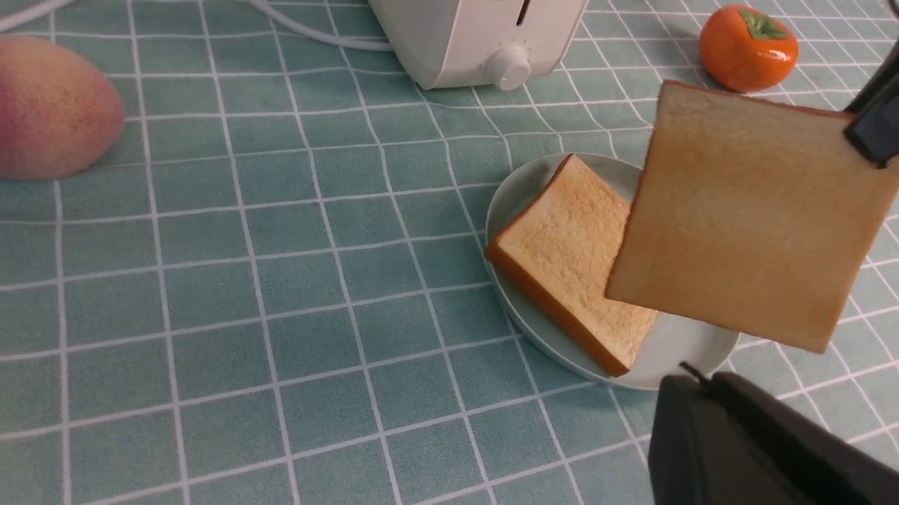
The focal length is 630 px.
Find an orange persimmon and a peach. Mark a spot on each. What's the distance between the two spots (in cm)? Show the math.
Orange persimmon: pixel (747, 43), depth: about 53.4 cm
Peach: pixel (60, 100), depth: about 31.5 cm
Offset in the image plane: about 45.2 cm
Depth offset = 53.4 - 31.5 = 21.9 cm
Straight-line distance = sqrt(offset in the image plane^2 + depth offset^2) = sqrt(45.2^2 + 21.9^2) = 50.2 cm
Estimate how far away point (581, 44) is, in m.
0.565
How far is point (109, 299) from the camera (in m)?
0.322
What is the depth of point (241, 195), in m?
0.379
